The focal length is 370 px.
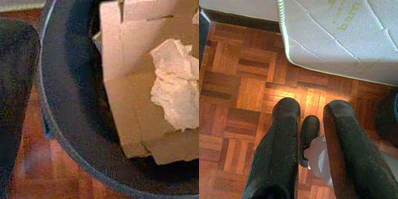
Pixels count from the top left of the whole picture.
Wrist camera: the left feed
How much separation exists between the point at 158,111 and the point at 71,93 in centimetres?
12.1

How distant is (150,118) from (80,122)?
100mm

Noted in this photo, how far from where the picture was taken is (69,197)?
726 mm

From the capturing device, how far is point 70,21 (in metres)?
0.466

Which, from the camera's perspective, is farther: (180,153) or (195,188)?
(180,153)

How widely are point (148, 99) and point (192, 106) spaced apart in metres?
0.062

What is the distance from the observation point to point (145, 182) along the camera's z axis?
409 mm

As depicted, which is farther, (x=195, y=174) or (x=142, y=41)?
(x=142, y=41)

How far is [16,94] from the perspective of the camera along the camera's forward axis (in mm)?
88

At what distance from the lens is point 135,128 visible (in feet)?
1.651

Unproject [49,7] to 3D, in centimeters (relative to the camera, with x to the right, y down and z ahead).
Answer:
(-5.4, -9.9, 40.5)

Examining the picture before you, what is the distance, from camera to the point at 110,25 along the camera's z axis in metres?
0.482

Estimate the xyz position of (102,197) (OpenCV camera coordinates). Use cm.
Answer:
(0.8, 17.6, 70.6)

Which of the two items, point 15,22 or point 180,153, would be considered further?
point 180,153

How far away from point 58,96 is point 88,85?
10.1 centimetres

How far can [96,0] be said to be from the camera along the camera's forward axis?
0.483 meters

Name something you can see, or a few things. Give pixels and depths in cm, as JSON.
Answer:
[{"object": "round black bin", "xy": [53, 26], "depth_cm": 42.4}]

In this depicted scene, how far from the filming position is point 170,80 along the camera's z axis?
506 millimetres
